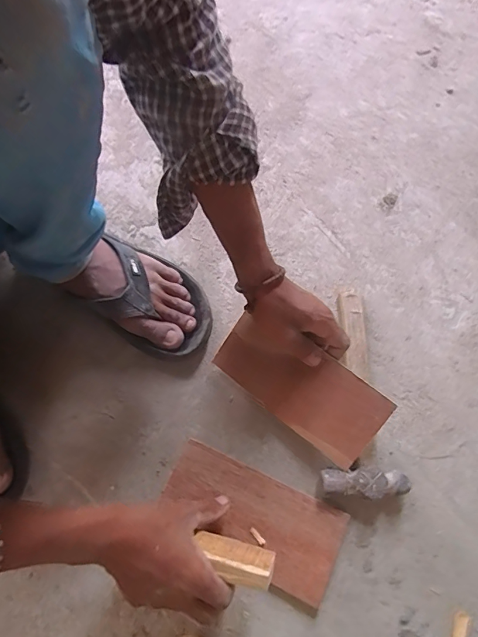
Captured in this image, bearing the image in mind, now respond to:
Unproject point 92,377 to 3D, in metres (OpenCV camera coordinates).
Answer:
(-0.180, 0.074, 0.506)

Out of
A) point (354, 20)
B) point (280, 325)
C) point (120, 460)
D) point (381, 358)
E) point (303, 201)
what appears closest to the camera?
point (280, 325)

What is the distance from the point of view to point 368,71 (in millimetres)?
703

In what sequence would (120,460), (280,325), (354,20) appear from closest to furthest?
1. (280,325)
2. (120,460)
3. (354,20)

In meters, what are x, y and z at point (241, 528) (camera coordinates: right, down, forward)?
(0.003, 0.231, 0.437)

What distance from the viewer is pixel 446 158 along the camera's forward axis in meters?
0.634

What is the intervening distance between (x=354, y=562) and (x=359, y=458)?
11.3 cm

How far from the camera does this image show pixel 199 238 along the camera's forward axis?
1.908 feet

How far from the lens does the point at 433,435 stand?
48.2 centimetres

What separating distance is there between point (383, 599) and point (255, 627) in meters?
0.138

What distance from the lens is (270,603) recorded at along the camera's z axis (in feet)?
1.368

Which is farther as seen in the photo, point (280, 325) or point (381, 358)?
point (381, 358)

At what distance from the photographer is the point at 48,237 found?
13.95 inches

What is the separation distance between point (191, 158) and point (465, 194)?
1.485 ft

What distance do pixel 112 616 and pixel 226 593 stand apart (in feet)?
0.473

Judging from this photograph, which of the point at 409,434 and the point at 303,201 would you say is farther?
the point at 303,201

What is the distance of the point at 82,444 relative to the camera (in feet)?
1.564

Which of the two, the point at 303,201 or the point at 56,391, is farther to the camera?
the point at 303,201

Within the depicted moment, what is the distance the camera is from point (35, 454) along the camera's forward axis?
0.468 m

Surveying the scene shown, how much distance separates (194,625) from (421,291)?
0.479 m

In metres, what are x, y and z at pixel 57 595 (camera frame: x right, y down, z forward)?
(-0.192, 0.293, 0.420)

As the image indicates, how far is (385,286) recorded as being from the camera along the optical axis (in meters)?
0.555

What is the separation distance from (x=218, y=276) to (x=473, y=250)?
14.05 inches
